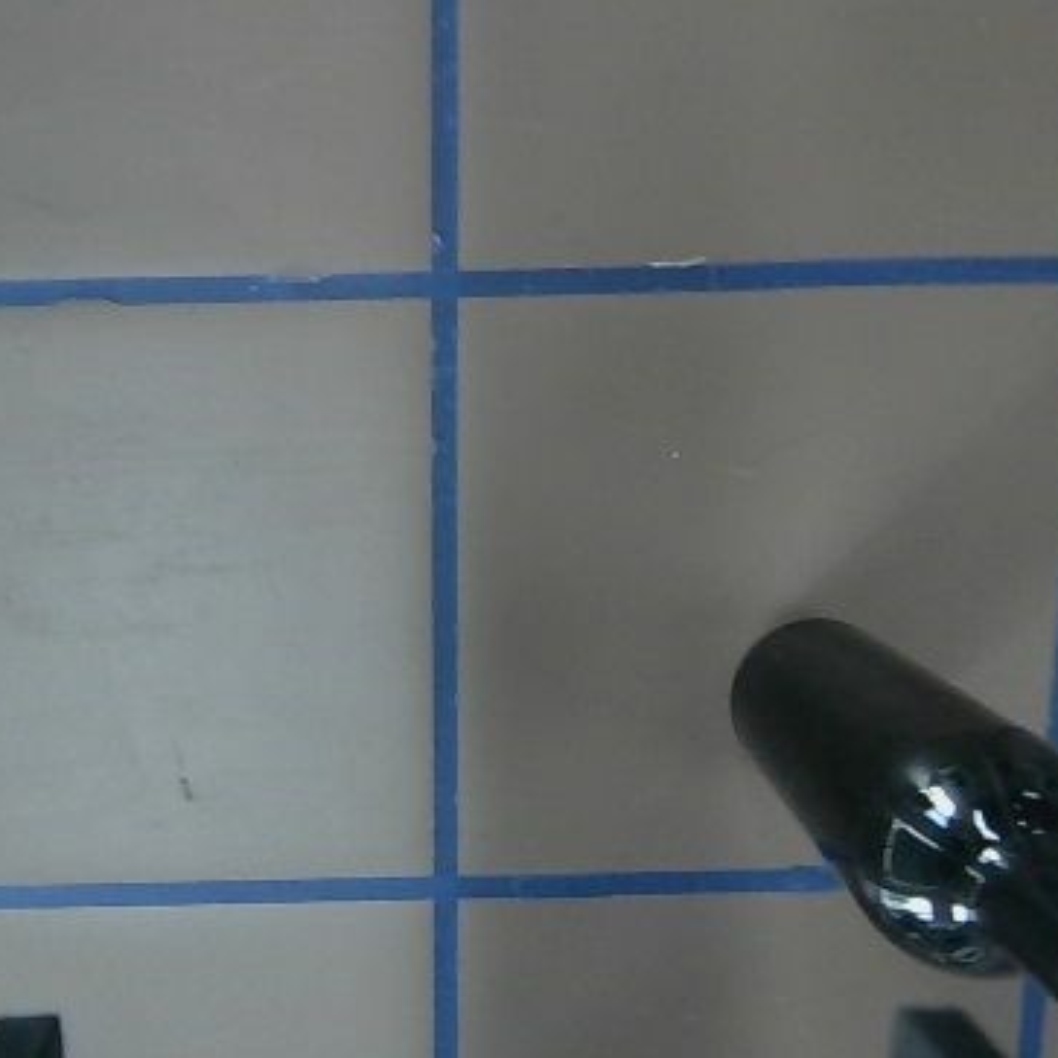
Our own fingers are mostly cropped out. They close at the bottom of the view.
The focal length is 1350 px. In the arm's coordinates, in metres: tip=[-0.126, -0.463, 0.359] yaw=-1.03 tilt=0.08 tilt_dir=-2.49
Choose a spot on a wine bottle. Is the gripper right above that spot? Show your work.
Wine bottle: at (969, 837)
Going straight down, the gripper lands at: (387, 532)
Error right in the image ≈ 0.150 m
Error up in the image ≈ -0.055 m
Image right, in the arm's axes = (cos(yaw), sin(yaw)) = (cos(-1.03), sin(-1.03)) = (0.515, -0.857)
Image up, in the arm's axes = (-sin(yaw), cos(yaw)) = (0.857, 0.515)
Move = error right · image right + error up · image up = 0.150 · (0.515, -0.857) + (-0.055) · (0.857, 0.515) = (0.030, -0.157) m
Goal = tip + move = (-0.126, -0.463) + (0.030, -0.157) = (-0.096, -0.620) m
Length of the move = √(0.030² + (-0.157)²) = 0.160 m
Lined up (within 0.02 m)? 0.160 ≥ 0.02, so no
